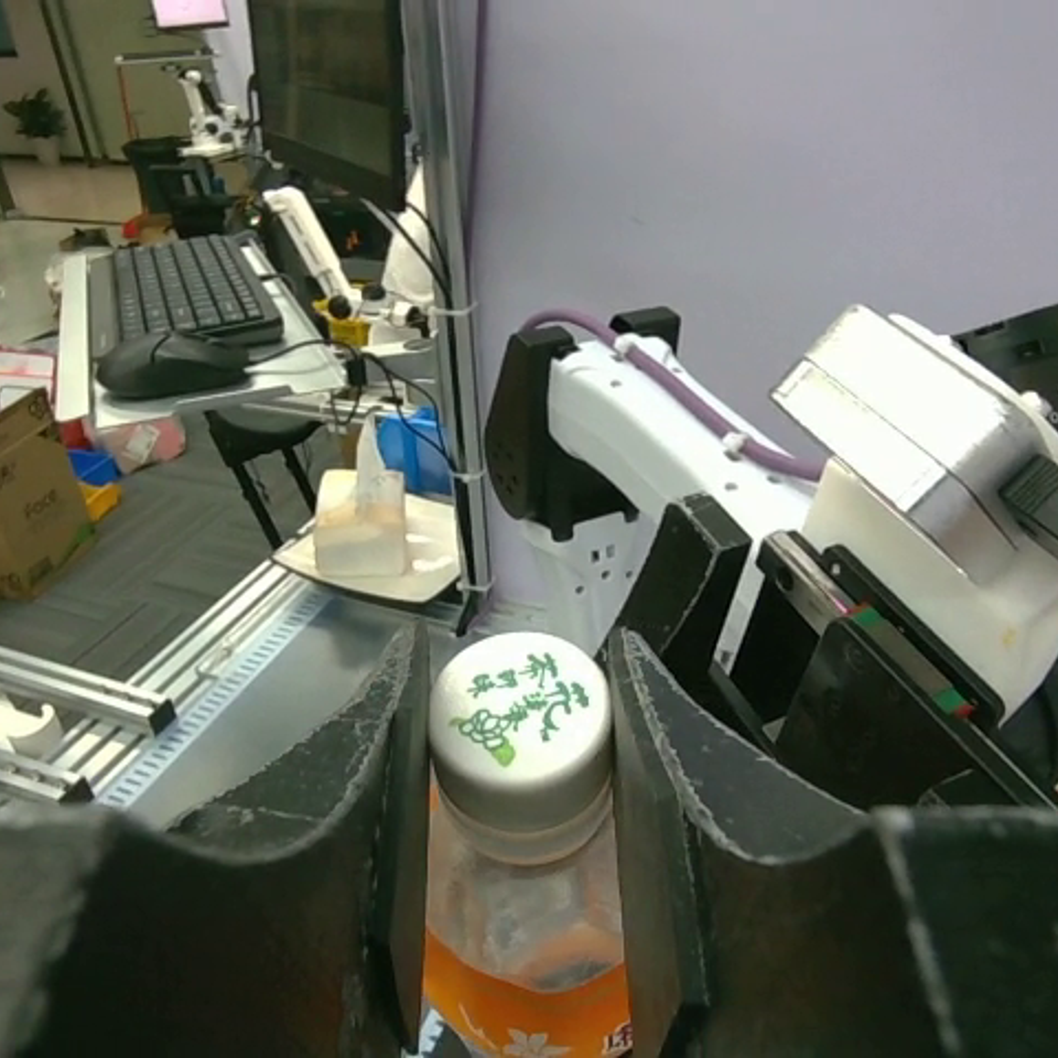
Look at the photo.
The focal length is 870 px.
Quick check: width of the white cap? Reply in plain English.
Answer:
To fit around the white cap, the fingers should spread 0.8 inches.
Could you estimate how far the white cap is from the camera? Reply in plain English.
Answer:
The photo places the white cap at a depth of 4.6 inches.
